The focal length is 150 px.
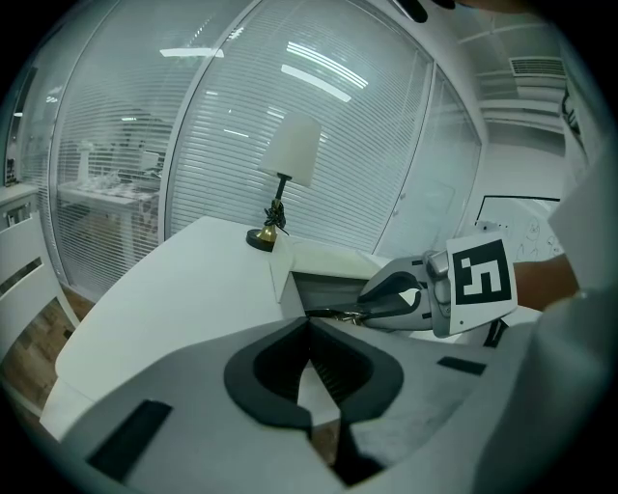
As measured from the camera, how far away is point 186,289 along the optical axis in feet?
0.608

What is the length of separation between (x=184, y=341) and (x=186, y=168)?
640 millimetres

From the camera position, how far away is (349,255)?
370 millimetres

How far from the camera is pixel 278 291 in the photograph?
0.795ft

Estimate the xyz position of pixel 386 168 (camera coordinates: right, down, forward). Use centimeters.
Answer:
(41.6, -41.4, 66.7)

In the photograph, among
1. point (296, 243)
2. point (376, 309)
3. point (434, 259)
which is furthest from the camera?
point (296, 243)

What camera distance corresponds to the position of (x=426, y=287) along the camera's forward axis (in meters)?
0.152

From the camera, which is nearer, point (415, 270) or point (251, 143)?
point (415, 270)

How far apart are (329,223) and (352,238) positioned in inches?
6.76

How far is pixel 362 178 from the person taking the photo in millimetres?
659

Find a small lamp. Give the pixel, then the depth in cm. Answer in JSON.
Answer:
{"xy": [286, 169], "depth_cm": 33.4}

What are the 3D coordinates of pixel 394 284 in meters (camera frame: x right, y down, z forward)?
(0.127, 0.056, 0.193)

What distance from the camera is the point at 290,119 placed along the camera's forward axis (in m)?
0.309

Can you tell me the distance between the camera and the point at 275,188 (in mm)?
585

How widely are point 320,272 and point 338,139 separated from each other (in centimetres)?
62.0

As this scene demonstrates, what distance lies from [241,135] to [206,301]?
0.600 meters

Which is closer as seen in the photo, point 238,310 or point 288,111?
point 238,310

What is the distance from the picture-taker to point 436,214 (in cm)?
91.6
